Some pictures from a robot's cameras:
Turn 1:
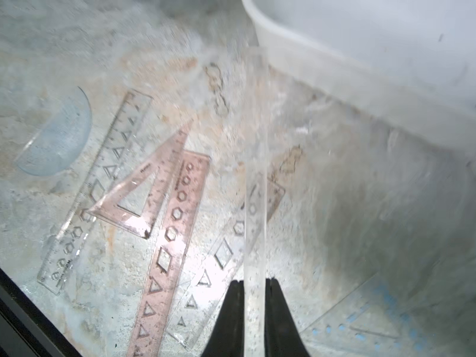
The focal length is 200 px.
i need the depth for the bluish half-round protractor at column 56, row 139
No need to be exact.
approx. 231 millimetres
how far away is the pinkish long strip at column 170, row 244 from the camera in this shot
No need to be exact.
approx. 197 millimetres
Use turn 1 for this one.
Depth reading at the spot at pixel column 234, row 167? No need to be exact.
approx. 194 millimetres
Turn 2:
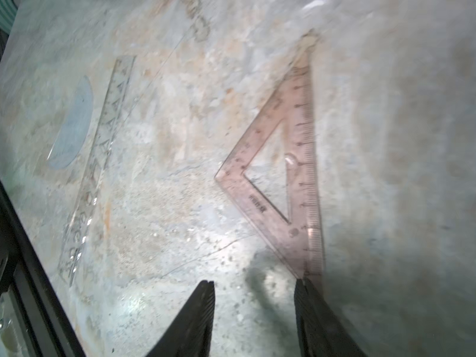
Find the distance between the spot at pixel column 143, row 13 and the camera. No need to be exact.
approx. 184 millimetres
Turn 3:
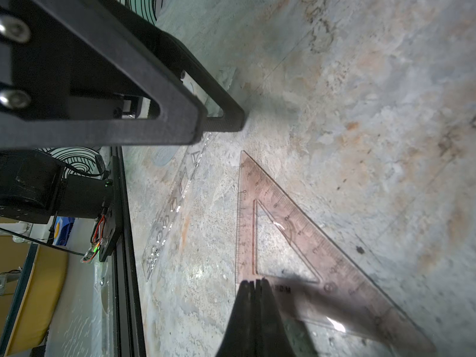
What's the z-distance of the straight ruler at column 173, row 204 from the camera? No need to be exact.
approx. 200 millimetres
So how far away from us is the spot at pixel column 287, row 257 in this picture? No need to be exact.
approx. 95 millimetres
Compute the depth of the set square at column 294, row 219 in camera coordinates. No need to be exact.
approx. 96 millimetres
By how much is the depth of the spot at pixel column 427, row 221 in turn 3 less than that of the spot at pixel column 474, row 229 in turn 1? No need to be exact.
98 millimetres
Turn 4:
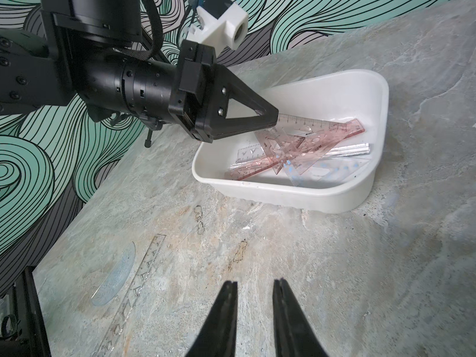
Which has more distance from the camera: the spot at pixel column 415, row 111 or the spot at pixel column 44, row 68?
the spot at pixel column 415, row 111
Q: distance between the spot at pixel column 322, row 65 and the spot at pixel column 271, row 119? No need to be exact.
approx. 203 millimetres
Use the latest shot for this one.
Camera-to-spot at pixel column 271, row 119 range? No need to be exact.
approx. 231 millimetres
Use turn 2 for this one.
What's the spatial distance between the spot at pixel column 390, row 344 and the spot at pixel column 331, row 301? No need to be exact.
approx. 24 millimetres
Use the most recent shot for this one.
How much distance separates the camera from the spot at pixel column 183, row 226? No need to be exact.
approx. 332 millimetres
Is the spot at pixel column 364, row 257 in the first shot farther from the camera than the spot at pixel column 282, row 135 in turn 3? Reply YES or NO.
YES
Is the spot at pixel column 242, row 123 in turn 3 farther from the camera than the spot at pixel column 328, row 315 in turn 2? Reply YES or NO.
YES
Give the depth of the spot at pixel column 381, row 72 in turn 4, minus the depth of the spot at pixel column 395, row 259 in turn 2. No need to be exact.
192 millimetres
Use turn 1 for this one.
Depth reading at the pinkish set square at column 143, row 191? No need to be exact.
approx. 206 millimetres
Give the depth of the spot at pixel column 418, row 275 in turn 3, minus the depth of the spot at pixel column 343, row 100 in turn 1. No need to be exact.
-122 millimetres
